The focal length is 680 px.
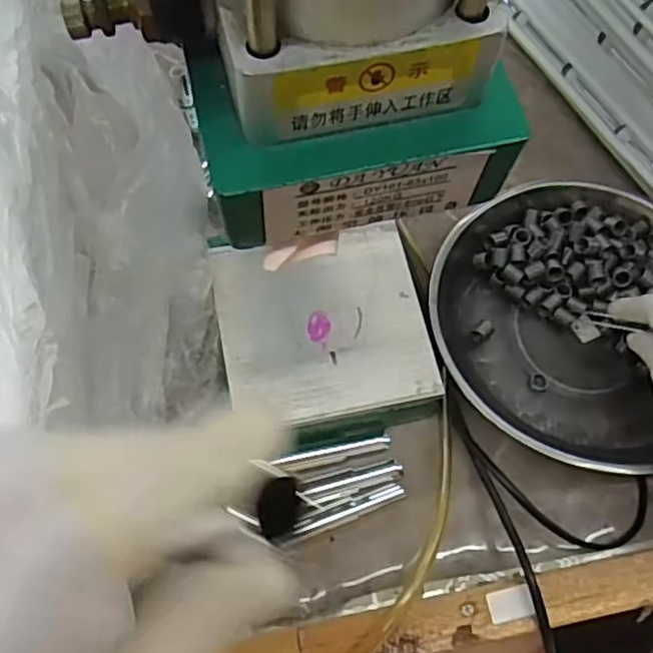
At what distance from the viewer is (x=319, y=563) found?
0.40 m

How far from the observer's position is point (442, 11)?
17.6 cm

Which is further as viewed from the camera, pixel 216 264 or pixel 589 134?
pixel 589 134

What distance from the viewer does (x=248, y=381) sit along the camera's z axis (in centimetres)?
38.8

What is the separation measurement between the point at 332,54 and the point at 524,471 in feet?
1.04

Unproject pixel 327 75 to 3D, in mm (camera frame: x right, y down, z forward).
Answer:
(0, -64, 174)

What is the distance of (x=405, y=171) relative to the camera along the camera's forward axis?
0.20m

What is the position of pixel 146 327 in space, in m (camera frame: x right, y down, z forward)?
(-0.103, 0.000, 0.389)

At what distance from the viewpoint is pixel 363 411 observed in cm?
38.8

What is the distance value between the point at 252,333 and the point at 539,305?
0.641 ft

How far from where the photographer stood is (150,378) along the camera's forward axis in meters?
0.39

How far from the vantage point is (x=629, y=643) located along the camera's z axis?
1.907 feet

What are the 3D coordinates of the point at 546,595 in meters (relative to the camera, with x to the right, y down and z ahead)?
(0.121, 0.148, 0.374)

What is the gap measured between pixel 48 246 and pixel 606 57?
0.42 metres

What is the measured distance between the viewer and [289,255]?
0.743ft

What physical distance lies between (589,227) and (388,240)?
5.58 inches

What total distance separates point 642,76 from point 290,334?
0.32 meters

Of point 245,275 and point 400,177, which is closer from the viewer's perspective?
point 400,177

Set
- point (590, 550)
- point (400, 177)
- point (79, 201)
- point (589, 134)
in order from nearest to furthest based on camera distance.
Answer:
point (400, 177), point (79, 201), point (590, 550), point (589, 134)

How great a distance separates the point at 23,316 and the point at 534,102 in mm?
434

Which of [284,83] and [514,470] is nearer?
[284,83]

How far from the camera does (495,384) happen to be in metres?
0.43

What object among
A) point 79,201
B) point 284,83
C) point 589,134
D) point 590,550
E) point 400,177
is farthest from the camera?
point 589,134
